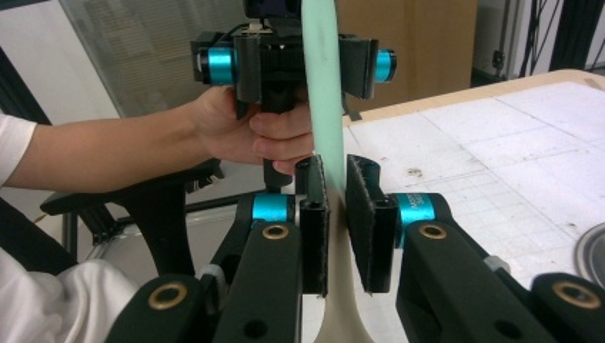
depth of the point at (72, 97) ~248 centimeters.
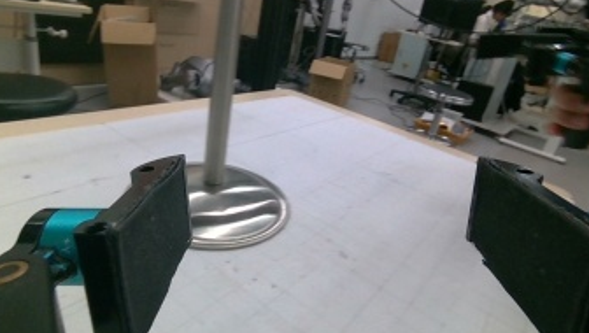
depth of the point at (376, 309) ~27 centimeters.
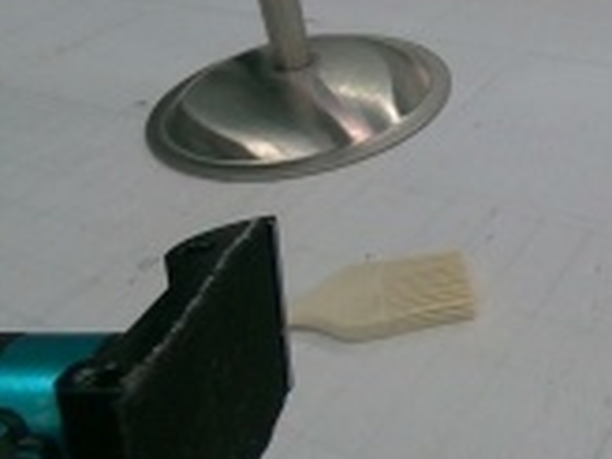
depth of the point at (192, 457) ~8 centimeters.
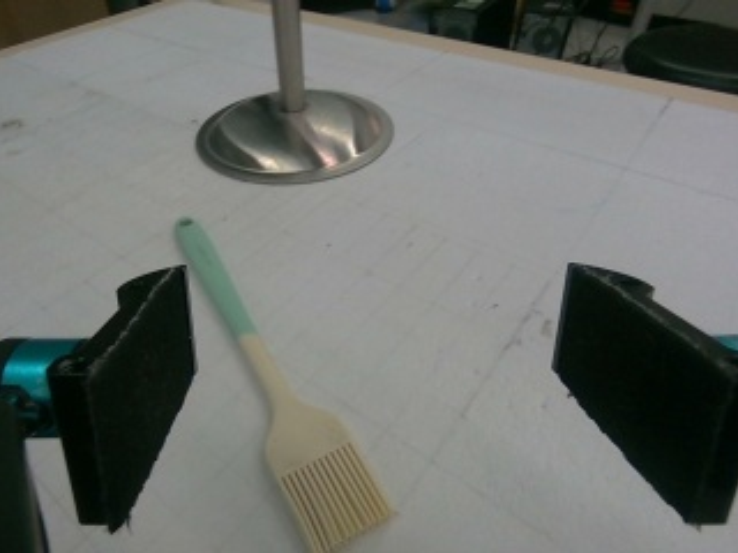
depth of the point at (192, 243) ~28 centimeters.
